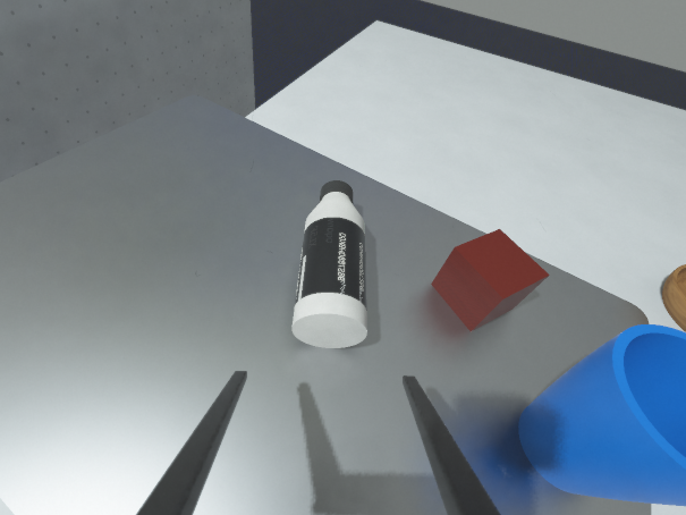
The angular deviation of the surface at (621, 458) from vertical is 4 deg.
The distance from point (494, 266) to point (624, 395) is 4.5 inches.
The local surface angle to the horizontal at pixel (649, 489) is 85 deg.
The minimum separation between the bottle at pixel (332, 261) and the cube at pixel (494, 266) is 2.5 inches.
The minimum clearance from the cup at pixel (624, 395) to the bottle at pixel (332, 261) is 4.3 inches.
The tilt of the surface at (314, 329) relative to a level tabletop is 90 deg.
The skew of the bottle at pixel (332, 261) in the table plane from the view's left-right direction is 89 deg.
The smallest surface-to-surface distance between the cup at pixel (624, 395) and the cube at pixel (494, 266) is 2.1 inches.
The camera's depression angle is 50 deg.
